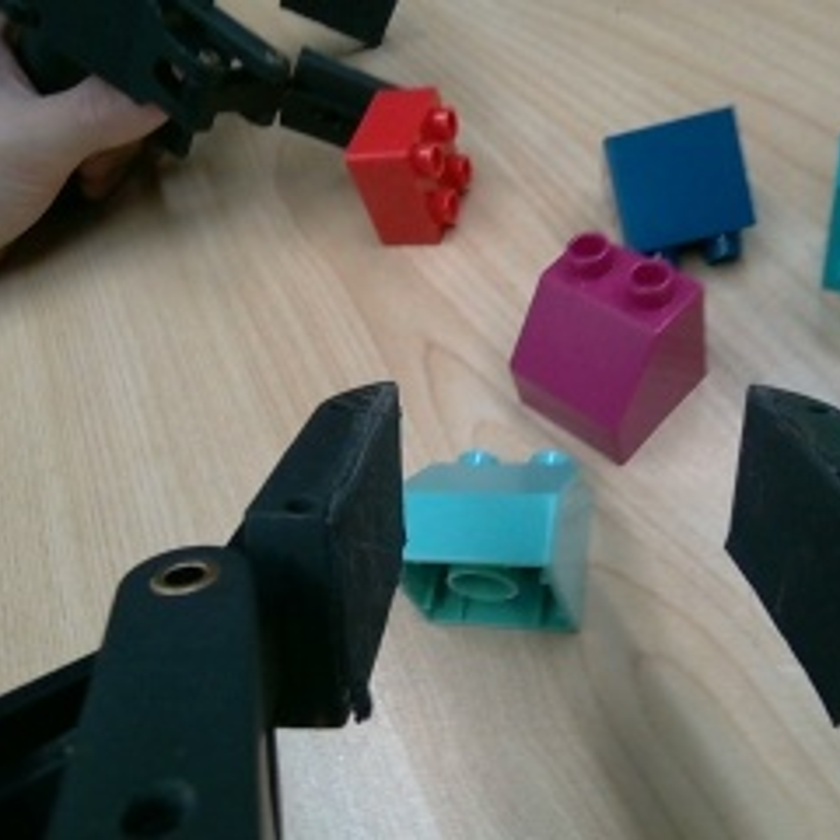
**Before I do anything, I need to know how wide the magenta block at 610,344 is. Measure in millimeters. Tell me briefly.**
From the image, the width of the magenta block at 610,344 is estimated at 39 mm.

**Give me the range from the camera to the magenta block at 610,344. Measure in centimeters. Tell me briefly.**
The magenta block at 610,344 sits 15.5 cm from the camera.

